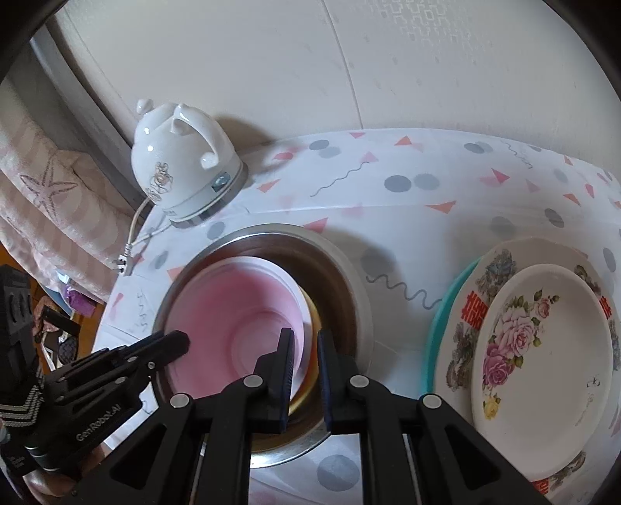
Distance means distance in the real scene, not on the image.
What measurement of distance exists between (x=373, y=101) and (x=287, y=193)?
0.201m

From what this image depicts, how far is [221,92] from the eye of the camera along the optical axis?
29.0cm

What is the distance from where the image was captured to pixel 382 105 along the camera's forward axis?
0.282 m

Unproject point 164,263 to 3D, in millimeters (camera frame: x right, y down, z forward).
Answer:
(-199, -10, 296)

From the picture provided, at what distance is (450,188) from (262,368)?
25.0 centimetres

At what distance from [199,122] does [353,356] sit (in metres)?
0.259

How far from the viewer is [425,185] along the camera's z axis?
0.226m

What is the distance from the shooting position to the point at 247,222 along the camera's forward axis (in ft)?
0.910

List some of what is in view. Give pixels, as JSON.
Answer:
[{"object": "starfish", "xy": [47, 190]}]

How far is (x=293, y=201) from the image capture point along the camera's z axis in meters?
0.271

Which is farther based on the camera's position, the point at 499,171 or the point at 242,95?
the point at 242,95

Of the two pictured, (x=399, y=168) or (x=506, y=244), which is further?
(x=399, y=168)

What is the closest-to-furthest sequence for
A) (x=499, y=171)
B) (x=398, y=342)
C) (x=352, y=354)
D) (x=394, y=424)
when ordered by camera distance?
(x=394, y=424) < (x=352, y=354) < (x=398, y=342) < (x=499, y=171)

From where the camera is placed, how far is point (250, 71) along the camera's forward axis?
258 millimetres

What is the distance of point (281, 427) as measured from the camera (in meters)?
0.063

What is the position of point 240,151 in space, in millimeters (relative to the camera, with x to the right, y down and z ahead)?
(-120, -220, 392)

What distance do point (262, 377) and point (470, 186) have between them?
10.66 inches

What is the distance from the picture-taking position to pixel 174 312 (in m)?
0.162
